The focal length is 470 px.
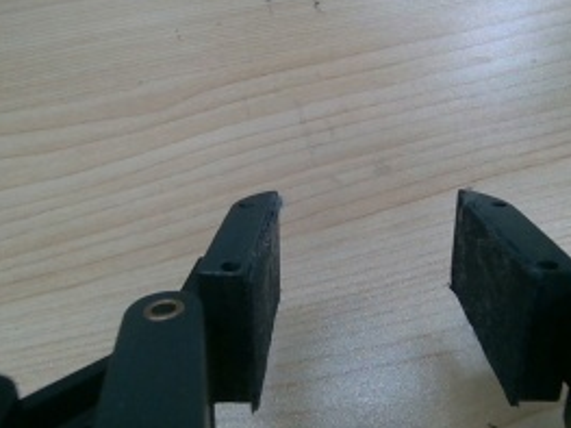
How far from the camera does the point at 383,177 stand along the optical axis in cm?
15.4

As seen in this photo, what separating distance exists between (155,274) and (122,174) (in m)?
0.044

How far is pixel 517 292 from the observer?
0.074m

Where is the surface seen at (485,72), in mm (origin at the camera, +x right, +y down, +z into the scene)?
(78, -55, 177)

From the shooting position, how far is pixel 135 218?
0.516 feet

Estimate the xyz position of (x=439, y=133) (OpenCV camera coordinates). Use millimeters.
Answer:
(54, -28, 162)

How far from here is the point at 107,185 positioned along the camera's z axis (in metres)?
0.167

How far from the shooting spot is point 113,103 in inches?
7.54

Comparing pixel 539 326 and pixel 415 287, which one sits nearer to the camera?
pixel 539 326

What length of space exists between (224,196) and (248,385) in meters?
0.086

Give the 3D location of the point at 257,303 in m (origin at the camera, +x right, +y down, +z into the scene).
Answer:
(-0.005, 0.015, 0.080)

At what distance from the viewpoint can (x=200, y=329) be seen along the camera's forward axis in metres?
0.066

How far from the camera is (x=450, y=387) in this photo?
115 mm

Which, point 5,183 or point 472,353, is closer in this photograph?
point 472,353

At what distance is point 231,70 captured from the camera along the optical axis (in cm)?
19.4

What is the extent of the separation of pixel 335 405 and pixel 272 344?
0.023 m

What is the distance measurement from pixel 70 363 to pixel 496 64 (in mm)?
179

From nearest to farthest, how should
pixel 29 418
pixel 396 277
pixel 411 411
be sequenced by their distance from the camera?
pixel 29 418
pixel 411 411
pixel 396 277

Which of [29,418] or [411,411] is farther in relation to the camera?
[411,411]

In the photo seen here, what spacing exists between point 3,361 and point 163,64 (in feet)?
0.414

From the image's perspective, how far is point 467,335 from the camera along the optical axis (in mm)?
121

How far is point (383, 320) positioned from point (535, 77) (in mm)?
116

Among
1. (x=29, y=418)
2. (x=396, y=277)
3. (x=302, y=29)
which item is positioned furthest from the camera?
(x=302, y=29)
